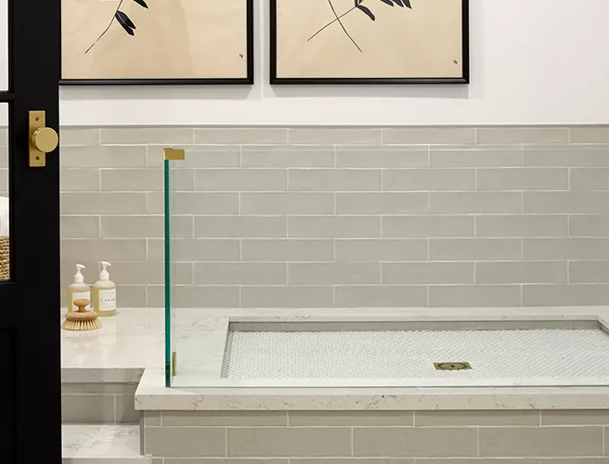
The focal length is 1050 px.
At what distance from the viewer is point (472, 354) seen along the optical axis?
2810 millimetres

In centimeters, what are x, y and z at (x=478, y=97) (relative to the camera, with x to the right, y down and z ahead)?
(64, -49, 380)

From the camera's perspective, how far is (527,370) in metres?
2.78

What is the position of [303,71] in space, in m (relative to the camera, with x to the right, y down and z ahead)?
(-0.01, -0.58, 3.79)

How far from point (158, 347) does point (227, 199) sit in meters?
0.67

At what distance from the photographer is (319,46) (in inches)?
149

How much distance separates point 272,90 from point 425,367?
1.42 metres

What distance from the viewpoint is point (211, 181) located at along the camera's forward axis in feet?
9.18

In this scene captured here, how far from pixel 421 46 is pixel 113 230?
1.32 meters

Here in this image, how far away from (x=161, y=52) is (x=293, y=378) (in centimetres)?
154

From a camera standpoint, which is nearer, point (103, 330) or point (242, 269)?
point (242, 269)

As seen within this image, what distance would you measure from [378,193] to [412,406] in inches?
22.3

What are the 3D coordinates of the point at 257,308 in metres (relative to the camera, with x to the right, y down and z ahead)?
(-0.13, 0.20, 2.86)

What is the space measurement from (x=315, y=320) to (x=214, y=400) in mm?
356

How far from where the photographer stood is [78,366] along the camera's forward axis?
3.04 metres

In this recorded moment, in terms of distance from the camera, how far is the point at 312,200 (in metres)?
2.84

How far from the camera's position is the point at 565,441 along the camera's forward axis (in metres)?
2.73

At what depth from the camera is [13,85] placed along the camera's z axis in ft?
8.51

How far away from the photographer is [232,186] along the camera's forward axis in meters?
2.80

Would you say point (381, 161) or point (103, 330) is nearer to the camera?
point (381, 161)

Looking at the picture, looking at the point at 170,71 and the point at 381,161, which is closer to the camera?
the point at 381,161
